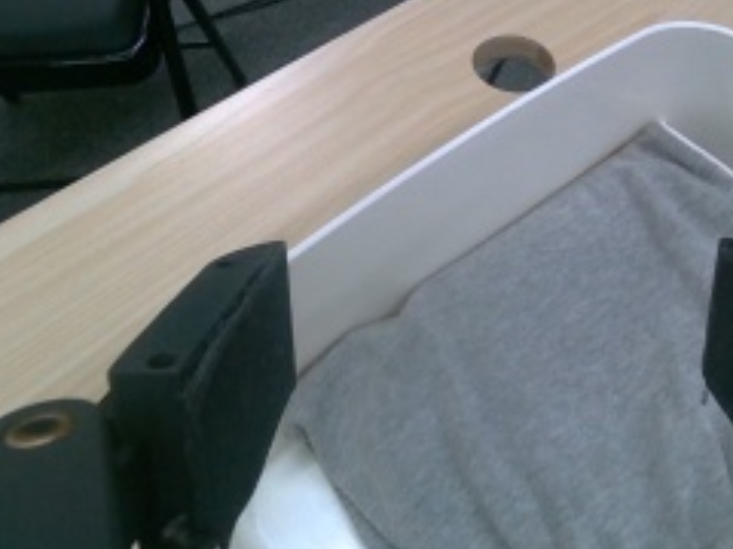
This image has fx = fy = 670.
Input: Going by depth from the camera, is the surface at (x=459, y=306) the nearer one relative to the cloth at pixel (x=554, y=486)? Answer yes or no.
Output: No
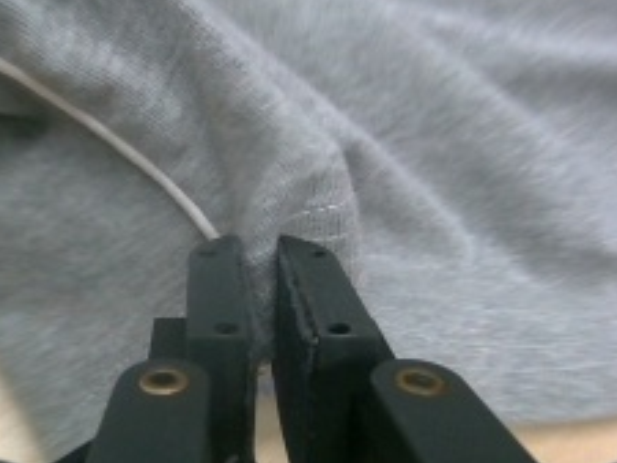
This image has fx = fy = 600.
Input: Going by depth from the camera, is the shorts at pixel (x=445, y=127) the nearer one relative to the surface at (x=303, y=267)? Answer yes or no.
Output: No
